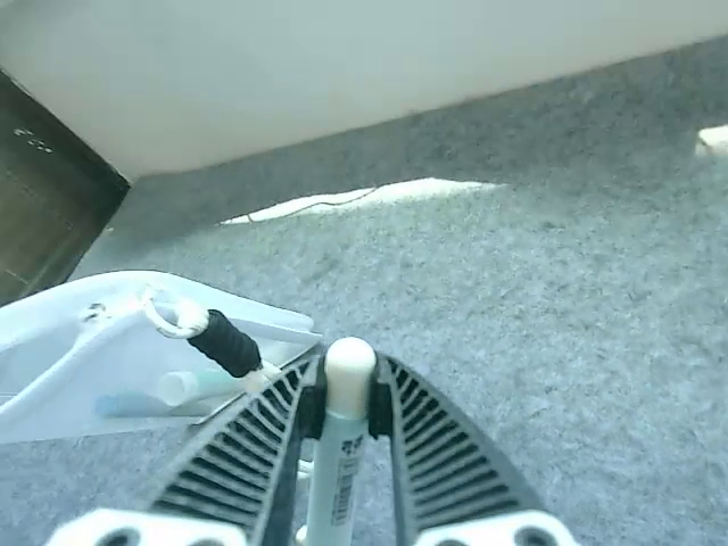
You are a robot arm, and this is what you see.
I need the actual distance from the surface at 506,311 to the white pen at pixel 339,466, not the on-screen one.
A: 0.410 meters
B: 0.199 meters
B: 0.199 meters
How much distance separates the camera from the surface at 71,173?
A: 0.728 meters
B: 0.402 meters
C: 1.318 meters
A: 0.728 meters
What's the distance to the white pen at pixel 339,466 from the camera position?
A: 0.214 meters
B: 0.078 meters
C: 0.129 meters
C: 0.129 meters
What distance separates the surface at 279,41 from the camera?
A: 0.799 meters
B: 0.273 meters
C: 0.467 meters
C: 0.467 meters
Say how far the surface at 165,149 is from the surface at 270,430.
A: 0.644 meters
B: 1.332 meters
A: 0.644 meters
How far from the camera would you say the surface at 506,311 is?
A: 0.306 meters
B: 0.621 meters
A: 0.306 meters
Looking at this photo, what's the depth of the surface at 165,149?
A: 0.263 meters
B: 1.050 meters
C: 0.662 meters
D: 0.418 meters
C: 0.662 meters
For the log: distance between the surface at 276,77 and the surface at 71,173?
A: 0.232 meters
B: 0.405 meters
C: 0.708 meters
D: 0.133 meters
B: 0.405 meters
